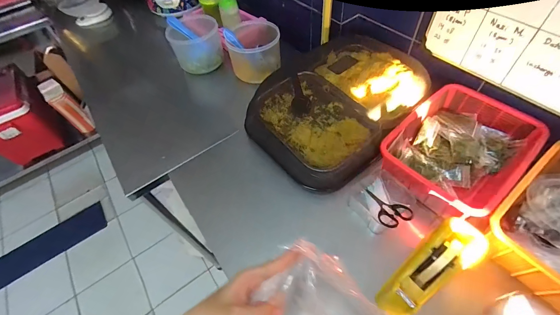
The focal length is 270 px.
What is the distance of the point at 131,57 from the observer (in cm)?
152.3

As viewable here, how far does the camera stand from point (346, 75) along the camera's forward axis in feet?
2.326

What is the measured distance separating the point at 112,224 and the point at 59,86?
95.4 cm

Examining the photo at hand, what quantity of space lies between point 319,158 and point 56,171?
200.6 centimetres

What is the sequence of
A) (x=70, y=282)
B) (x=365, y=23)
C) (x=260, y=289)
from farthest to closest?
1. (x=70, y=282)
2. (x=365, y=23)
3. (x=260, y=289)

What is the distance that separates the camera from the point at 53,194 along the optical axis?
5.780 feet

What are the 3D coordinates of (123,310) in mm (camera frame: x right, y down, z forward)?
(-765, 745, 1305)

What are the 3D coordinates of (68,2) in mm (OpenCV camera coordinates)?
(-917, -669, 1157)

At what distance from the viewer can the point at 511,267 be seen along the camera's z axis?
48.3cm

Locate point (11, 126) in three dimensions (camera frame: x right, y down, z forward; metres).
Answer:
(-1.533, -0.179, 1.524)

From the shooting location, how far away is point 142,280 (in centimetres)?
136.5

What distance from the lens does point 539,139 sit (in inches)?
21.76

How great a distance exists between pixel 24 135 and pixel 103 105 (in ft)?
3.091

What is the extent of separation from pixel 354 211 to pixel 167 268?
1.173 metres

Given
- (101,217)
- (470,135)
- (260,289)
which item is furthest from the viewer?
(101,217)

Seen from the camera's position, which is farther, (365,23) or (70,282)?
(70,282)

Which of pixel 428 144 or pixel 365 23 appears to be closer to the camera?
pixel 428 144

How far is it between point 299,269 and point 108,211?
167.6 cm

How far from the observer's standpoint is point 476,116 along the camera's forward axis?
64.2 cm

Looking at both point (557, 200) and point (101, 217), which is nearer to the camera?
point (557, 200)

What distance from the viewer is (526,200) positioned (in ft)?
1.647

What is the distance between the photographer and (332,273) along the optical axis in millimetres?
370

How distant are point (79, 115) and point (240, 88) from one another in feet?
4.980
